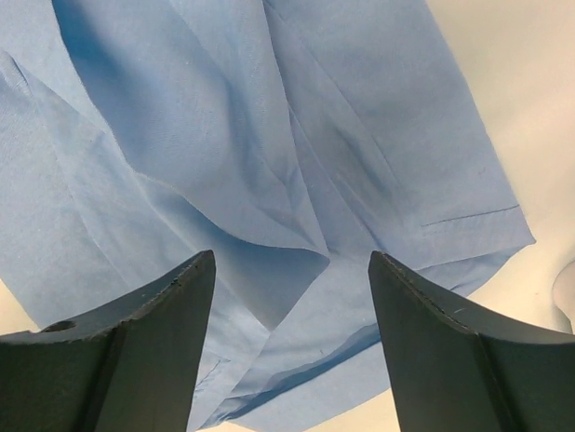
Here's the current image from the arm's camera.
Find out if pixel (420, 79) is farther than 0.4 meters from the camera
no
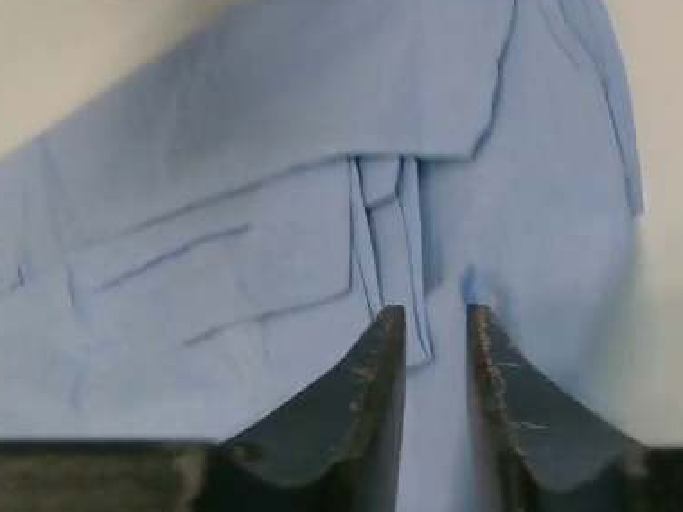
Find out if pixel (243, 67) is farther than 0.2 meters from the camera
yes
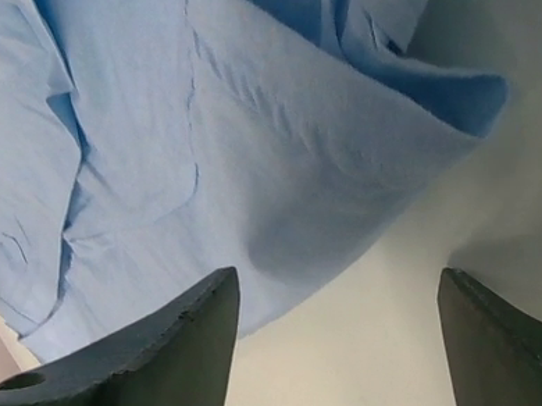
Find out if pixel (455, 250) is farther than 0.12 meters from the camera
yes
